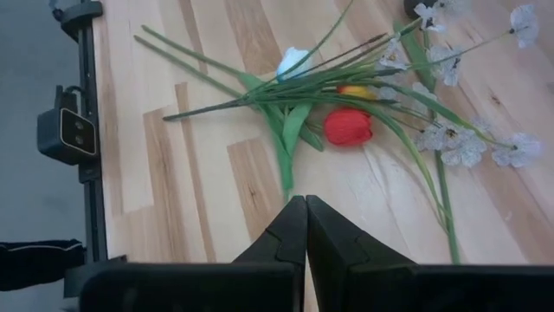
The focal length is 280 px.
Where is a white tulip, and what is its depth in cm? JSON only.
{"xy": [293, 61], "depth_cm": 28.8}
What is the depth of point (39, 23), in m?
1.649
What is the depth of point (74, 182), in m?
1.259
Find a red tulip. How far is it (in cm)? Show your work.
Pixel: (348, 126)
Edge pixels: (323, 127), (370, 127)
Span in the image = 370 − 323 = 47 px
True span ≈ 4.4 cm
Depth = focal length × true span ÷ span in the image = 280 × 4.4 ÷ 47 = 26.2 cm
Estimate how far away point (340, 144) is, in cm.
27.7
